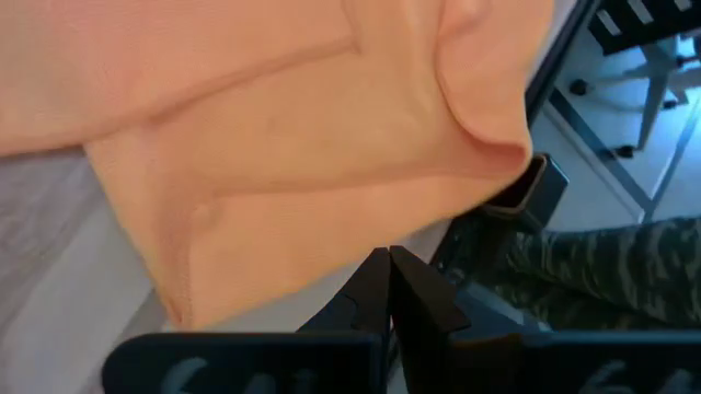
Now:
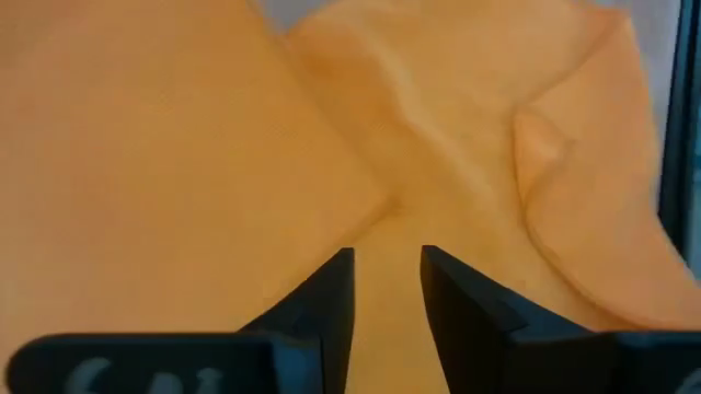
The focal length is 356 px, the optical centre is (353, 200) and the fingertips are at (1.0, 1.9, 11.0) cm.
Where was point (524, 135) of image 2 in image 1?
out of view
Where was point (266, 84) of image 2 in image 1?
out of view
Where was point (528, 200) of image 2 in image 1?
[443, 39]
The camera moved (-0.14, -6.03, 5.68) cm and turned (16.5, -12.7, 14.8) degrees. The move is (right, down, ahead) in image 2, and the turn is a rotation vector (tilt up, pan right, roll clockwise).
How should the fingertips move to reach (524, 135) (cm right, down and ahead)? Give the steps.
Same point in image 1: out of view, so can't triangulate
Depth by eye: about 21.1 cm
Right of the camera = (x - centre x) * depth / focal length = (524 - 353) * 21.1 / 356 = 10.1 cm
Down from the camera = (y - centre y) * depth / focal length = (135 - 200) * 21.1 / 356 = -3.9 cm
From the fingertips = (right, down, depth) - fingertips = (10.1, -3.9, 21.1) - (1.0, 1.9, 11.0) = (9.1, -5.8, 10.1) cm
Would the fingertips close on that exact spot? no
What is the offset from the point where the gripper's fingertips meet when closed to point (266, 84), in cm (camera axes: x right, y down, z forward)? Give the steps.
Same point in image 1: out of view, so can't triangulate
Depth by eye: about 19.4 cm
Right of the camera = (x - centre x) * depth / focal length = (266 - 353) * 19.4 / 356 = -4.7 cm
Down from the camera = (y - centre y) * depth / focal length = (84 - 200) * 19.4 / 356 = -6.3 cm
From the fingertips = (right, down, depth) - fingertips = (-4.7, -6.3, 19.4) - (1.0, 1.9, 11.0) = (-5.7, -8.2, 8.4) cm
Would the fingertips close on that exact spot? no
